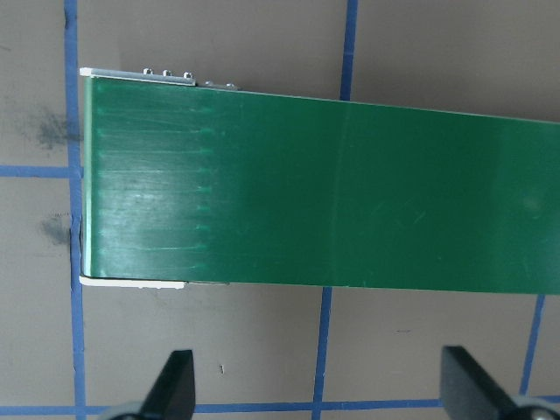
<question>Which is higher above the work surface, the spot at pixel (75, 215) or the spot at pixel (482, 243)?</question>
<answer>spot at pixel (482, 243)</answer>
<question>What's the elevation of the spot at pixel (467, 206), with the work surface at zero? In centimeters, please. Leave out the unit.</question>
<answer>7</answer>
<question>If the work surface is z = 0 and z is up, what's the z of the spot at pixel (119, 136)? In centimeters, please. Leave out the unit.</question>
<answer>7</answer>
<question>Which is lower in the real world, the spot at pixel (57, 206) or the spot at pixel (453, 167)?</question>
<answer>spot at pixel (57, 206)</answer>
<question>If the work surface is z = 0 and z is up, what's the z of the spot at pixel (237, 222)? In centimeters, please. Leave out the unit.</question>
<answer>7</answer>
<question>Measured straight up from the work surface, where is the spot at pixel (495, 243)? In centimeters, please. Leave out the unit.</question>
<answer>7</answer>
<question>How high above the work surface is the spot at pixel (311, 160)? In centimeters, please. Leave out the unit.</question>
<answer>7</answer>
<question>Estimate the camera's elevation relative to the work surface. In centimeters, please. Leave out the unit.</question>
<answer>38</answer>
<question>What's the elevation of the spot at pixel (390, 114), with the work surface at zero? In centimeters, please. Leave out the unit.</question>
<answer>7</answer>
